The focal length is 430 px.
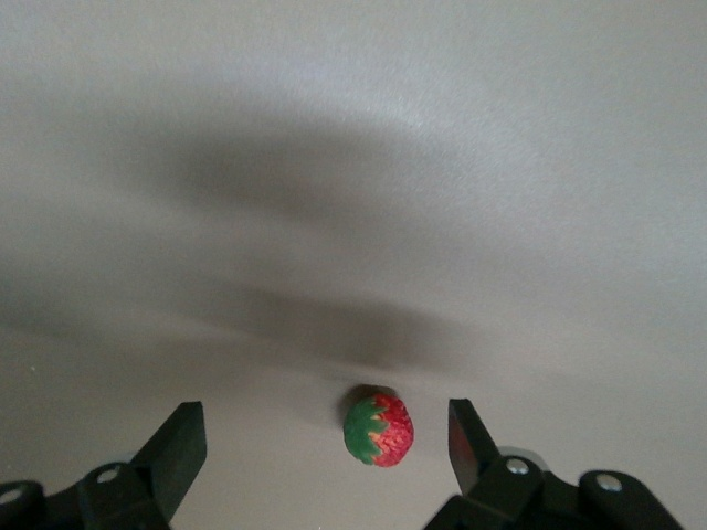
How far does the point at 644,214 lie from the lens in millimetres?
190

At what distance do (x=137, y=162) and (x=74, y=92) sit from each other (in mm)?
36

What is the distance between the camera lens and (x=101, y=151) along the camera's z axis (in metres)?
0.18

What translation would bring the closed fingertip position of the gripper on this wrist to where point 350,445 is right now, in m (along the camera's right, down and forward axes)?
(0.008, 0.023, 0.033)

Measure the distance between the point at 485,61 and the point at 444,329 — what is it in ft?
0.39

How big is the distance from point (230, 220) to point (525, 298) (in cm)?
13.9

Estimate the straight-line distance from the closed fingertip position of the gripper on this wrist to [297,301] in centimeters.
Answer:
5.7

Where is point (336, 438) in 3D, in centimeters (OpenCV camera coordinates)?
(-1.0, 8.7, 21.4)

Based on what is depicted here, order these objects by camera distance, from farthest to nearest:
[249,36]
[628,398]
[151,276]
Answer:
1. [628,398]
2. [151,276]
3. [249,36]

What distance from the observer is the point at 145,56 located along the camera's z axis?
16.9 cm

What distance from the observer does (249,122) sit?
17.7cm

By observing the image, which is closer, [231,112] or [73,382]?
[231,112]

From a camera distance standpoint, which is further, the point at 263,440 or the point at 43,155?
the point at 263,440

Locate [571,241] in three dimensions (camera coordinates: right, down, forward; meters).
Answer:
(0.097, -0.012, 0.192)

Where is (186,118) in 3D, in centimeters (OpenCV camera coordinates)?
(-7.0, -6.1, 17.5)

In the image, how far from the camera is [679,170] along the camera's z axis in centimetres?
18.5

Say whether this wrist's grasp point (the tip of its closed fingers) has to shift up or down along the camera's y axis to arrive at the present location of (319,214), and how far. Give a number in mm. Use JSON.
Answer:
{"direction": "up", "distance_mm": 82}

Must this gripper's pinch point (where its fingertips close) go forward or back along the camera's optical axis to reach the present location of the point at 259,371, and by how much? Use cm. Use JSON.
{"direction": "forward", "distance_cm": 4.0}

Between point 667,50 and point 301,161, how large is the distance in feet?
0.52

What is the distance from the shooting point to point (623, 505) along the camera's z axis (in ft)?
0.31

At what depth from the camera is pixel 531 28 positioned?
0.17 m

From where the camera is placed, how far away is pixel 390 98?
17.6cm

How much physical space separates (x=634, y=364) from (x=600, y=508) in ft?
0.47

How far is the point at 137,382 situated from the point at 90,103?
0.13 metres

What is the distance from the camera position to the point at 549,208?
18.8cm

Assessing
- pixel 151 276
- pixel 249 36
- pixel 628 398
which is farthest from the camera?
pixel 628 398

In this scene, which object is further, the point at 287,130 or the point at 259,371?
the point at 259,371
